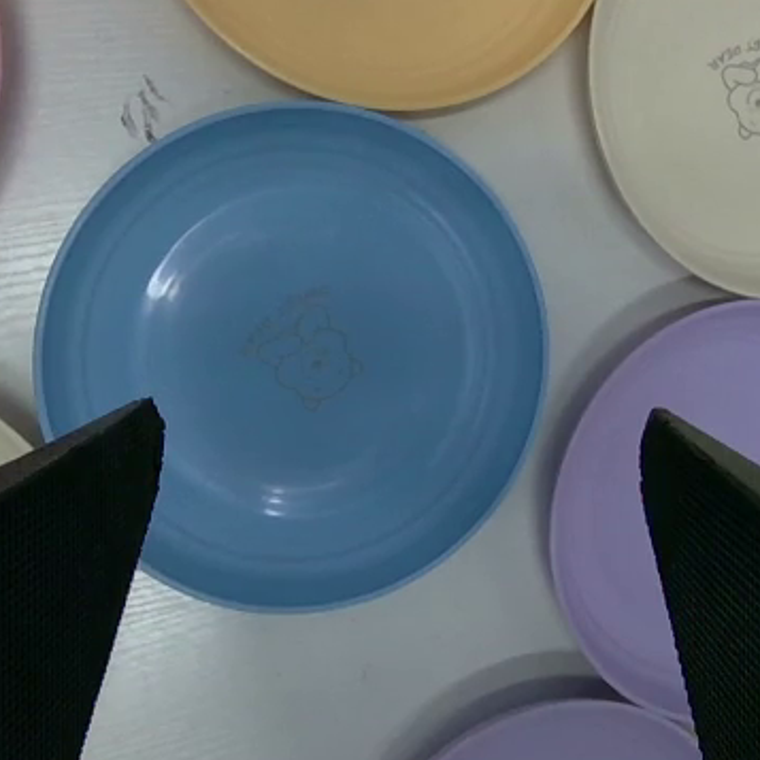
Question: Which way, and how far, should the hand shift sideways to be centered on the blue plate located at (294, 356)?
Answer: 5.1 cm to the left

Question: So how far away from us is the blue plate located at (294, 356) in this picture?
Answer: 34.2 cm

